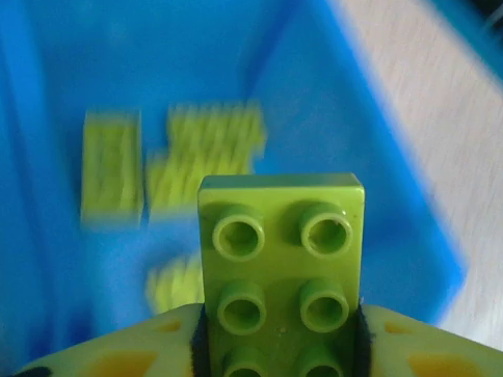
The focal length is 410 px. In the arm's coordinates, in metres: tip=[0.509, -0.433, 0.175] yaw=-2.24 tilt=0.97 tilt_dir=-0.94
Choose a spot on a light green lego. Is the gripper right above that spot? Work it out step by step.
Light green lego: pixel (282, 236)
Where the gripper would land: (281, 327)
Error right in the image ≈ -0.009 m
Error up in the image ≈ 0.015 m
Image right, in the arm's axes = (cos(yaw), sin(yaw)) = (cos(-2.24), sin(-2.24)) = (-0.620, -0.784)
Image up, in the arm's axes = (-sin(yaw), cos(yaw)) = (0.784, -0.620)
Move = error right × image right + error up × image up = -0.009 × (-0.620, -0.784) + 0.015 × (0.784, -0.620) = (0.017, -0.002) m
Target = tip + move = (0.509, -0.433) + (0.017, -0.002) = (0.526, -0.435) m
Length of the move = √(0.017² + (-0.002)²) = 0.017 m
Lined up (within 0.02 m)? 0.017 < 0.02, so yes
